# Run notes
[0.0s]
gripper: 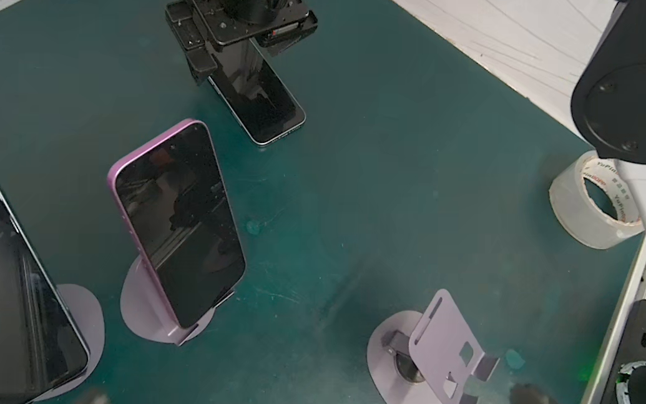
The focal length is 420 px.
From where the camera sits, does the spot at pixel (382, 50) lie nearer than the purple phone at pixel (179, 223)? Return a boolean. false
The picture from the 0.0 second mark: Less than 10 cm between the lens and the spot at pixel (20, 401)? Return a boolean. false
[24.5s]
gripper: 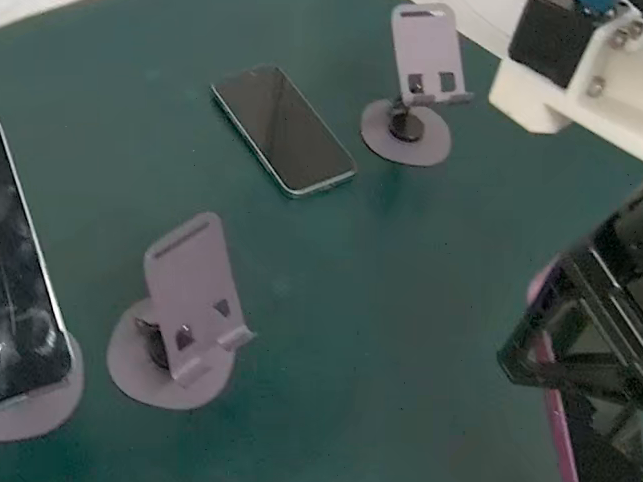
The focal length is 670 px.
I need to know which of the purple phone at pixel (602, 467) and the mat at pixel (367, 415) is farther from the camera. the mat
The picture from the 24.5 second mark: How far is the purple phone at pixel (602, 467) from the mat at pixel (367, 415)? 15.6 cm
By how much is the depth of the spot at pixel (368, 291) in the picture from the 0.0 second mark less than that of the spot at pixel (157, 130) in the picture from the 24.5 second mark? 16.4 cm
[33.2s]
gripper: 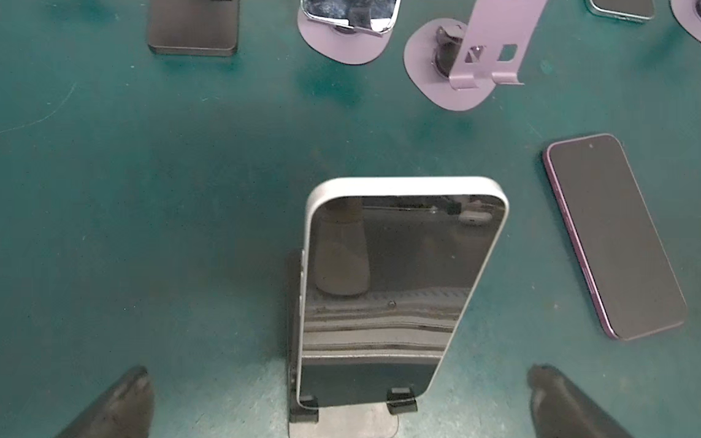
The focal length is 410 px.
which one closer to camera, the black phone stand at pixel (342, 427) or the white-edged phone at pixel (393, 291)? the white-edged phone
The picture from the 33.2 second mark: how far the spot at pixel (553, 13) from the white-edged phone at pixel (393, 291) 35.7 cm
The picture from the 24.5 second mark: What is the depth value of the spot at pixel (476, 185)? 60.7 cm
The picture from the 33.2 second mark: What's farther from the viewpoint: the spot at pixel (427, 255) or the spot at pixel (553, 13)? the spot at pixel (553, 13)
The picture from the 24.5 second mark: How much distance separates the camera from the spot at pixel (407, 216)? 56.8 cm
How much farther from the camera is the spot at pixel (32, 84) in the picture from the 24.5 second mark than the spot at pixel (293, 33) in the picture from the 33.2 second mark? 25.8 cm
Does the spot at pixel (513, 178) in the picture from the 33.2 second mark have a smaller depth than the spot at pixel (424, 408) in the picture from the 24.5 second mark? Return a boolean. true
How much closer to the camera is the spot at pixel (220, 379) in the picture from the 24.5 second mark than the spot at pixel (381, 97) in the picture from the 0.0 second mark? 8.4 cm
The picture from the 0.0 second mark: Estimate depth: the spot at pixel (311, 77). 51.3 cm
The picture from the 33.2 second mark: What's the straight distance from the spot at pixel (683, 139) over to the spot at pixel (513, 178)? 17.8 cm
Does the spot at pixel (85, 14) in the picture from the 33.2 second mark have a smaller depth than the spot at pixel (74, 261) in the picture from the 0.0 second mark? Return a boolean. true
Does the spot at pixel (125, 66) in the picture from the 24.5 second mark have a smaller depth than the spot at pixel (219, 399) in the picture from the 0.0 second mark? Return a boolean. false
